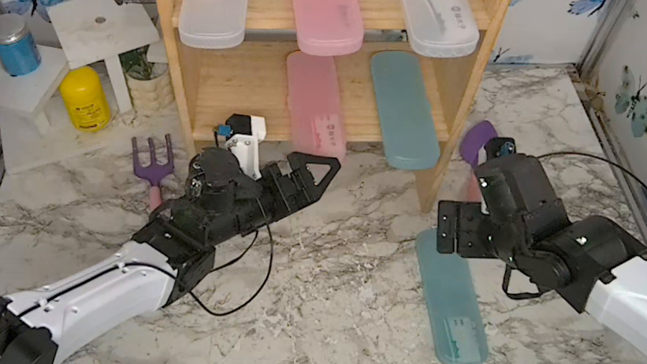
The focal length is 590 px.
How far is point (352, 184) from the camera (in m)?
1.060
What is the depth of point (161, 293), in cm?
60.6
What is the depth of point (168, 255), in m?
0.627
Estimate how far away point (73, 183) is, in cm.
106.3
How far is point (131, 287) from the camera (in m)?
0.565
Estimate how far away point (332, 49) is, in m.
0.658
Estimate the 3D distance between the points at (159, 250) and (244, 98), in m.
0.336
